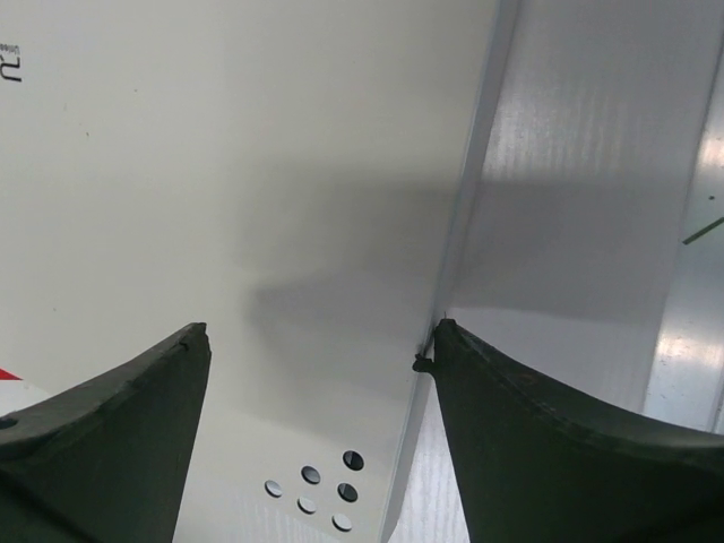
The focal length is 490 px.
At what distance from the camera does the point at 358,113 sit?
14.3 centimetres

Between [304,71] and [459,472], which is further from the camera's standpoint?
[304,71]

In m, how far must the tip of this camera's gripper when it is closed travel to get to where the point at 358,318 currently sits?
0.017

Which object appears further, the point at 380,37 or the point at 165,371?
the point at 380,37

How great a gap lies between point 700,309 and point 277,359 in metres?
0.131

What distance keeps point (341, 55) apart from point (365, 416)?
117 mm

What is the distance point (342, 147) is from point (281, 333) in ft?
0.225

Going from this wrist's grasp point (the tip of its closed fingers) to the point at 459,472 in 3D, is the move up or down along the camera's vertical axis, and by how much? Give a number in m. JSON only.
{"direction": "down", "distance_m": 0.030}

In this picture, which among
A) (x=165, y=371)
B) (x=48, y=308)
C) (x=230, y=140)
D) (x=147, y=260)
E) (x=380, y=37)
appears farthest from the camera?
(x=48, y=308)

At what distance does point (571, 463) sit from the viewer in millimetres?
67

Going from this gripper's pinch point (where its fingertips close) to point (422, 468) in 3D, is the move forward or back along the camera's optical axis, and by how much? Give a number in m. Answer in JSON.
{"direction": "forward", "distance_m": 0.032}

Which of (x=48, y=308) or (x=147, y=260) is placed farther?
(x=48, y=308)

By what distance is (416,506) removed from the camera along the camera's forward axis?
18.7 cm

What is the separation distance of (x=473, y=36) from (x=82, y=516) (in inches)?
5.27

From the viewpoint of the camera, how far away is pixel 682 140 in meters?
0.127

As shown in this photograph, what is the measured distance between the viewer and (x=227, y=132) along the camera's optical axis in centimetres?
16.0

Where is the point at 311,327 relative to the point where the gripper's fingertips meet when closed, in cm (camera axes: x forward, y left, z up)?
(1.9, 0.5, 0.0)

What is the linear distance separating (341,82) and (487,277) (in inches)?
2.85

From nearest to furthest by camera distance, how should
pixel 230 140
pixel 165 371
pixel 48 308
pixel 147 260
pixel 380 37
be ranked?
pixel 165 371
pixel 380 37
pixel 230 140
pixel 147 260
pixel 48 308

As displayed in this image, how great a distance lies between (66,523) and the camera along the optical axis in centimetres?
6.4

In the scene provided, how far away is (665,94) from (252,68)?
0.113 metres

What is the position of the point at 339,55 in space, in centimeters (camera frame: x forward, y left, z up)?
(14.1, 0.7, 6.2)

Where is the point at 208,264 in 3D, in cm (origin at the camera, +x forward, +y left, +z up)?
(17.7, 5.7, 0.3)

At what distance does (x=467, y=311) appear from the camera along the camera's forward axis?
15.6 centimetres

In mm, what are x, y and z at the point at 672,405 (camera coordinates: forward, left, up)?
(150, -91, -40)

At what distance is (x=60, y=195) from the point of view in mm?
194

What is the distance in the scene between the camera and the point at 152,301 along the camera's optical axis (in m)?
0.192
